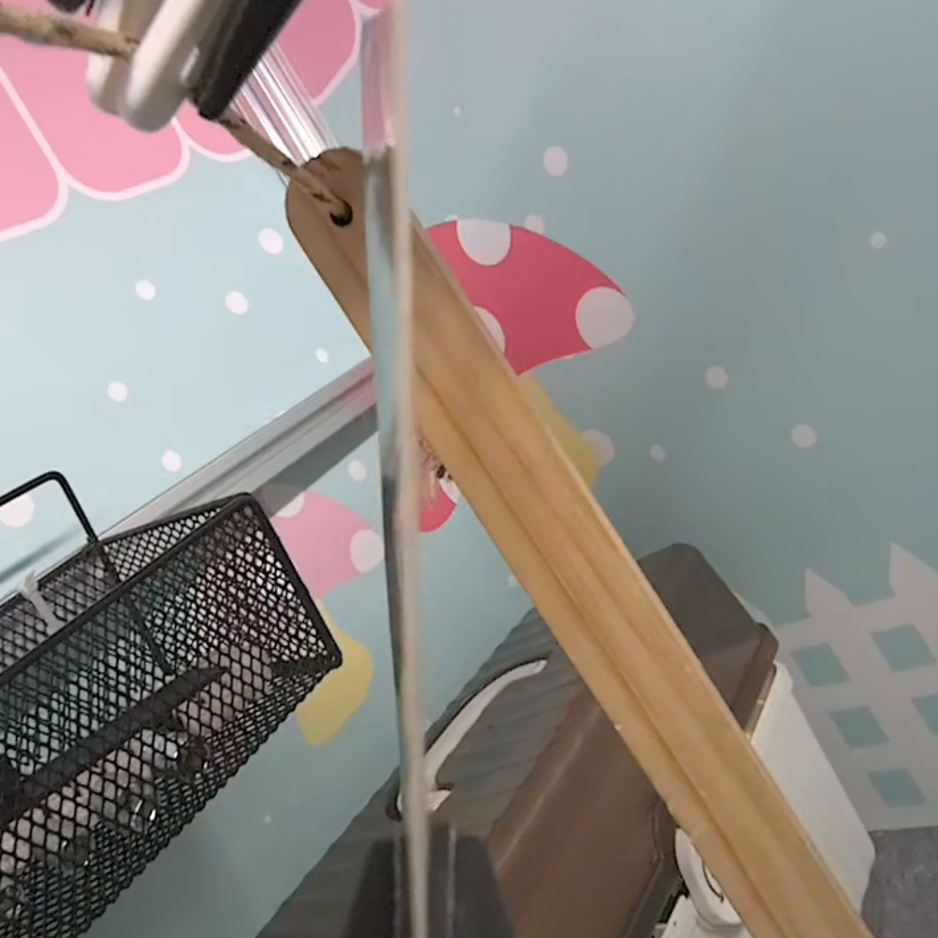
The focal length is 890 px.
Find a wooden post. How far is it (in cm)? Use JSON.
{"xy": [515, 475], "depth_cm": 17.0}
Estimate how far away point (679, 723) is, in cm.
19.1
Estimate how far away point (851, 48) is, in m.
0.474
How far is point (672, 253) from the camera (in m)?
0.575
